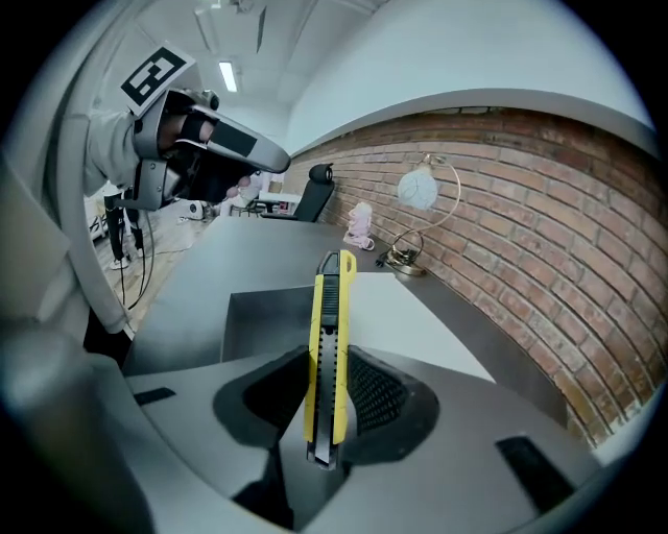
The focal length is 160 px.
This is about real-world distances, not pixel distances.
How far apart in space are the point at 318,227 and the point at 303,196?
90.5cm

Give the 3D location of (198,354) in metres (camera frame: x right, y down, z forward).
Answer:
(-0.169, 0.108, 0.153)

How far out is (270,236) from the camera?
54.2 centimetres

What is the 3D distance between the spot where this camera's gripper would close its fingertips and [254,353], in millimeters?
125

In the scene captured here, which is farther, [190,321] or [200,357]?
[190,321]

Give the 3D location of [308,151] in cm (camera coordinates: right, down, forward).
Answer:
(-32.5, -174.2, 199.3)

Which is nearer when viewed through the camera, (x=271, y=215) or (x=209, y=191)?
(x=209, y=191)

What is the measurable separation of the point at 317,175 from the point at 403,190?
983 mm

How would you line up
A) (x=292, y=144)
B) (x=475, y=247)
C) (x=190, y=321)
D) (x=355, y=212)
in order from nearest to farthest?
1. (x=190, y=321)
2. (x=475, y=247)
3. (x=355, y=212)
4. (x=292, y=144)

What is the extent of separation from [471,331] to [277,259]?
54.0 centimetres

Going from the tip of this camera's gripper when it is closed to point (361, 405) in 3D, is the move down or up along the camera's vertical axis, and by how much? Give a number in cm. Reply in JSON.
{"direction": "down", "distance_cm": 3.2}

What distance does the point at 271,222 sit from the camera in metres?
0.693

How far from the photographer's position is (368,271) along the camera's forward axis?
45.6 cm

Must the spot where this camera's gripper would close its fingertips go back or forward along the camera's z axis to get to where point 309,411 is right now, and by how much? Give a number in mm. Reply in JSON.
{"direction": "back", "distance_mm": 18}

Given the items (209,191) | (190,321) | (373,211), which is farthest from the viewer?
(373,211)

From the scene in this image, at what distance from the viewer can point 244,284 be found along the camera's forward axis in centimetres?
29.3

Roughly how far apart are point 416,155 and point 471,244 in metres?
0.473

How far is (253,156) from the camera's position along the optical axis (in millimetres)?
116

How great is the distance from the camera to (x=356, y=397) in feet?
0.286

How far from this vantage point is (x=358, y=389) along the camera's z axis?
0.284 feet

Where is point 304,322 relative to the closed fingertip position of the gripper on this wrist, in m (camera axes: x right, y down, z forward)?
(-0.034, 0.029, 0.128)

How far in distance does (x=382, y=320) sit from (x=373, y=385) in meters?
0.113

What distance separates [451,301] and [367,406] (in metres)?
0.486

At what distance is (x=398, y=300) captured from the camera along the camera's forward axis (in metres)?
0.219

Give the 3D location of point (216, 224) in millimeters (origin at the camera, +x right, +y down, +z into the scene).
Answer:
(-459, -182, 543)

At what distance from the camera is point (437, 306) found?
1.226 feet

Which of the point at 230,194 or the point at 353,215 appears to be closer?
the point at 230,194
